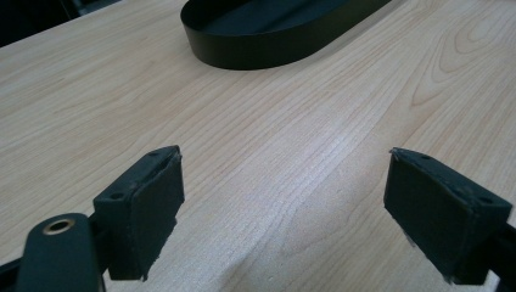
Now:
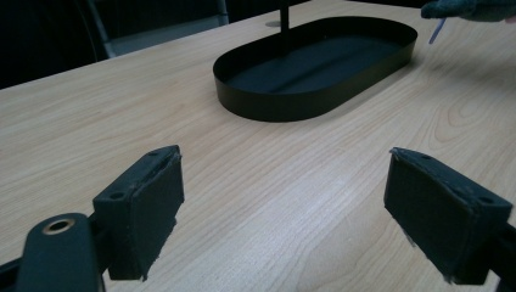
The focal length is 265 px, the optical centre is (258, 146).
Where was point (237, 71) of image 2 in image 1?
[212, 17]
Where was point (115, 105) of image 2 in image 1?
[78, 69]
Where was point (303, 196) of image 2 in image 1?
[288, 148]
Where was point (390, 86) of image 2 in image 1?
[386, 16]
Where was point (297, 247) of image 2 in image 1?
[281, 205]
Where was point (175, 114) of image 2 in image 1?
[145, 73]
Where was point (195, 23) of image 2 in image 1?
out of view
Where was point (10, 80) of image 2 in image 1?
out of view
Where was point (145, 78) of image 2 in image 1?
[111, 37]
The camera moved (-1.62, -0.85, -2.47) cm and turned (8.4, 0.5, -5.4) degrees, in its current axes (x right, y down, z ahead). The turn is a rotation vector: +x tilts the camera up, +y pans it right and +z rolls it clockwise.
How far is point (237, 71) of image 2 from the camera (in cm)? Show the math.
Match in image 1: (212, 17)
Lens distortion: small
With the camera's turn undone = (212, 17) rotated by (-8.4, -0.5, 5.4) degrees = (222, 58)
Disparity in x = 222 - 237 = -15 px
Pixels from centre = 222 - 258 = -36 px
Depth = (focal length · move right - pixels from centre · move ahead) / disparity = (265 · (-1.62) - (-36) · (-2.47)) / (-15) = (-429.3 - 88.92) / (-15) = -518.22 / (-15) = 34.5 cm
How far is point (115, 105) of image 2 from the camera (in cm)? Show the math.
Match in image 1: (78, 69)
Lens distortion: small
With the camera's turn undone = (78, 69) rotated by (-8.4, -0.5, 5.4) degrees = (87, 93)
Disparity in x = 87 - 115 = -28 px
Pixels from centre = 87 - 258 = -171 px
Depth = (focal length · move right - pixels from centre · move ahead) / disparity = (265 · (-1.62) - (-171) · (-2.47)) / (-28) = (-429.3 - 422.37) / (-28) = -851.67 / (-28) = 30.4 cm
